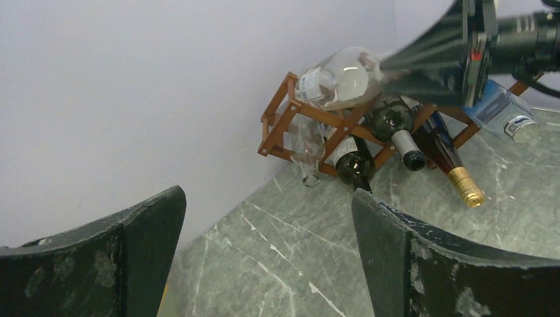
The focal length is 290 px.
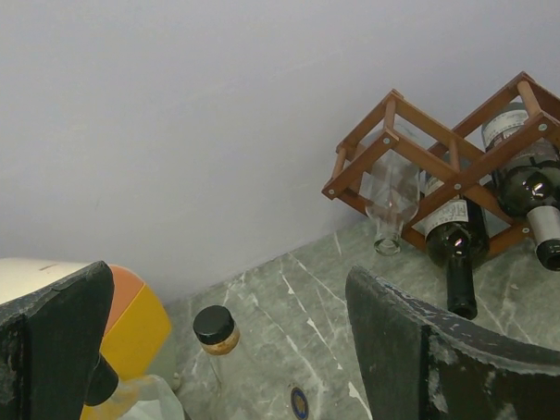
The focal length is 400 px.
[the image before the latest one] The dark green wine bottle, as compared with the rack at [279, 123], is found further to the right in the image.
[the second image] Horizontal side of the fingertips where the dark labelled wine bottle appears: right
